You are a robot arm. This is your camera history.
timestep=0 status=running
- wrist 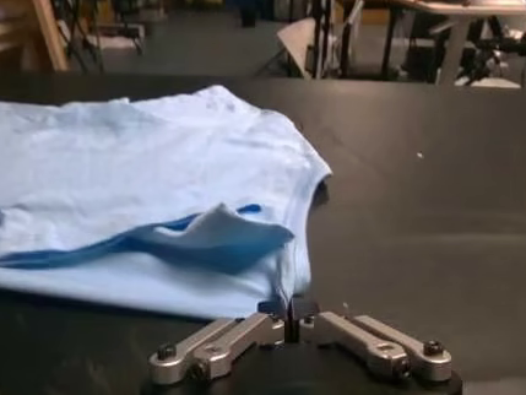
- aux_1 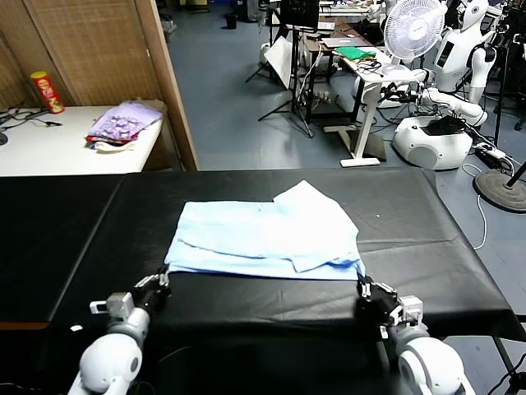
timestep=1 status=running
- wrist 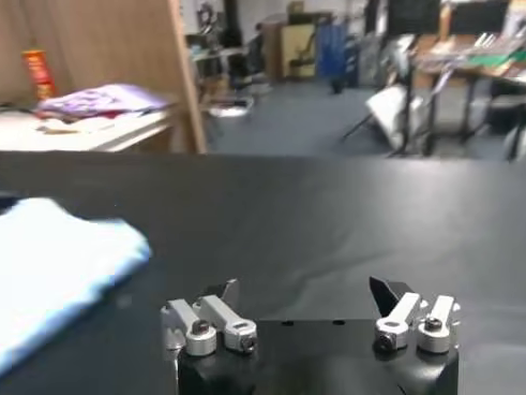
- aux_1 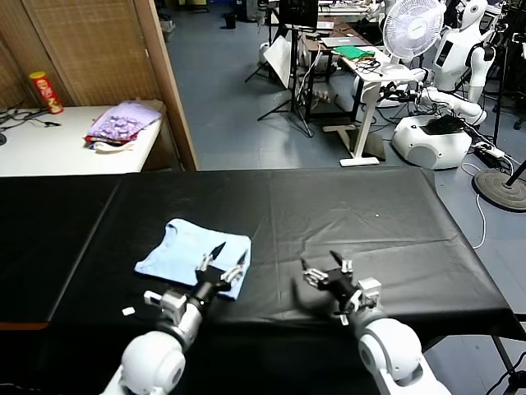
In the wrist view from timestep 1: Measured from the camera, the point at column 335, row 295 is 0.327 m away.
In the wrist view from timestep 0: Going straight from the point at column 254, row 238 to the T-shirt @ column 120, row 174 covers 0.159 m.
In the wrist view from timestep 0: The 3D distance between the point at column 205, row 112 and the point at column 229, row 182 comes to 0.181 m.
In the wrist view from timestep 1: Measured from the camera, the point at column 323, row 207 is 0.499 m away.
